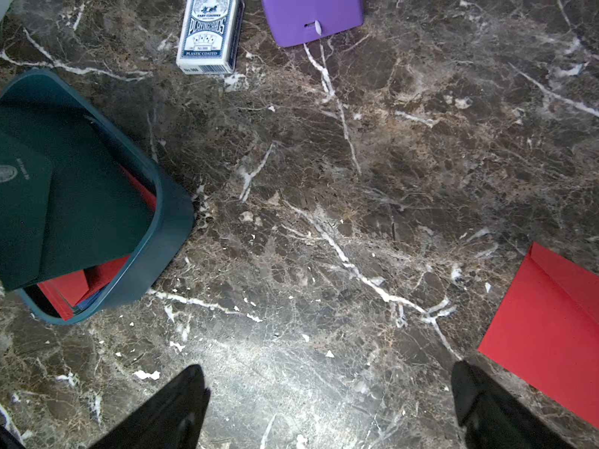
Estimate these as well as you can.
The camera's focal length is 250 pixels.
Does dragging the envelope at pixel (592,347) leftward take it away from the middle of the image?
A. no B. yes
A.
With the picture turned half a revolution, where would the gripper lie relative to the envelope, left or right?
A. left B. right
B.
